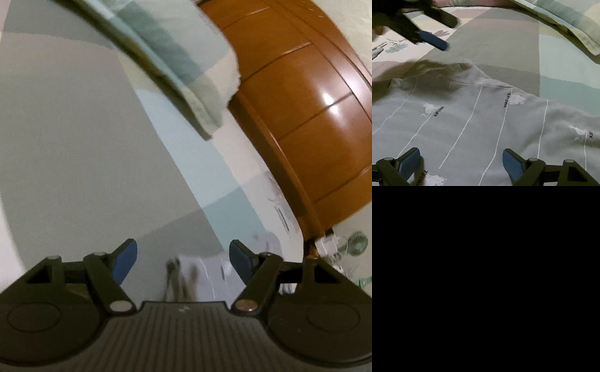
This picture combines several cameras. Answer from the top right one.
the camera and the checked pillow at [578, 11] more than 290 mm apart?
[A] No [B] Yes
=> B
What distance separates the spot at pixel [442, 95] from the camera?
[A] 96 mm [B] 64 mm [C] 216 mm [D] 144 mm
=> C
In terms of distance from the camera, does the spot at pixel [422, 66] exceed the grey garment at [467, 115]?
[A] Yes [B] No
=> A
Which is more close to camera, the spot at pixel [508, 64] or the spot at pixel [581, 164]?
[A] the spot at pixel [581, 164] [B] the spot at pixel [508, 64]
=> A
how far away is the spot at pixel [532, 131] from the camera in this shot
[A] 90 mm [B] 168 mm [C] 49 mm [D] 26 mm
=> B
